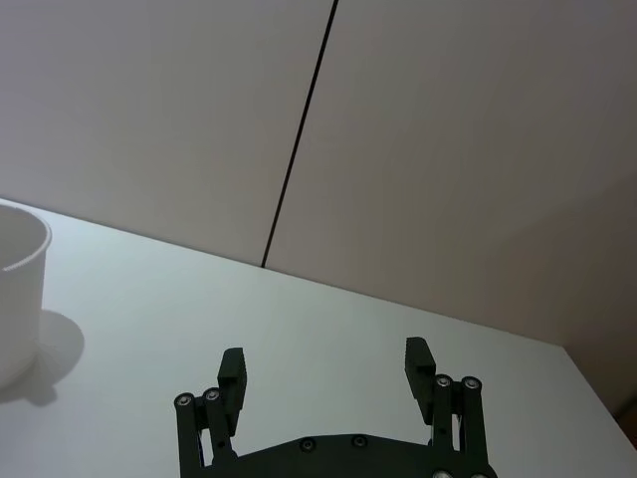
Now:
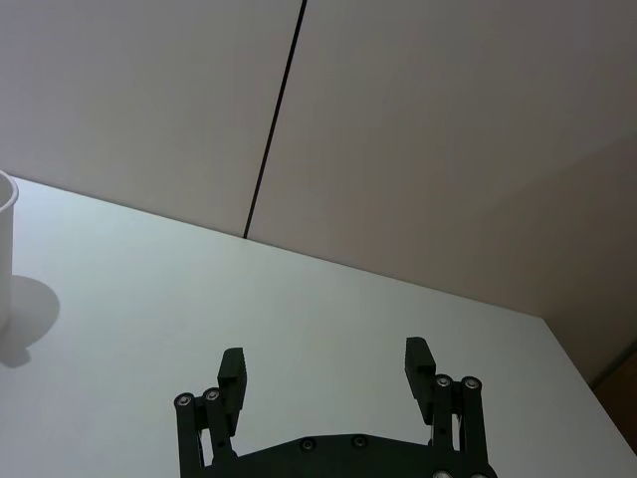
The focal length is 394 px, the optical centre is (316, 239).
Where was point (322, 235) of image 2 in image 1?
[339, 264]
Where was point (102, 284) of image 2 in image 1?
[124, 317]
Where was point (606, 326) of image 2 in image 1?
[630, 355]
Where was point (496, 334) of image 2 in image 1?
[516, 364]
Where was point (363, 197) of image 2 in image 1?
[380, 227]
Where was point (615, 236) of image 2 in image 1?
out of view
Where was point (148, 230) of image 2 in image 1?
[169, 261]
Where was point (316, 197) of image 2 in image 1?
[333, 227]
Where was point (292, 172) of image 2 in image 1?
[309, 203]
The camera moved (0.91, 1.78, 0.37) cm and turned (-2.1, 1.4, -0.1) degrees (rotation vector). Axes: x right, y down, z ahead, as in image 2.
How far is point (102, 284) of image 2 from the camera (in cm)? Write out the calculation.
Match in image 1: (124, 317)
Lens distortion: small
With the camera's turn undone = (124, 317) rotated by (2.1, -1.4, 0.1) degrees = (113, 303)
Parallax in y = 303 - 284 = 19 px
Pixels from centre = 303 - 239 = 64 px
Depth = (focal length × move down - pixels from centre × move ahead) / parallax = (394 × 1.78 - 64 × 0.37) / 19 = (701.32 - 23.68) / 19 = 677.64 / 19 = 35.7 cm
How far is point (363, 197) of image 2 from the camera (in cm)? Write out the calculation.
Match in image 1: (380, 227)
Lens distortion: small
With the camera's turn undone = (380, 227) rotated by (2.1, -1.4, 0.1) degrees = (370, 213)
Parallax in y = 213 - 197 = 16 px
Pixels from centre = 213 - 239 = -26 px
Depth = (focal length × move down - pixels from centre × move ahead) / parallax = (394 × 1.78 - (-26) × 0.37) / 16 = (701.32 - (-9.62)) / 16 = 710.94 / 16 = 44.4 cm
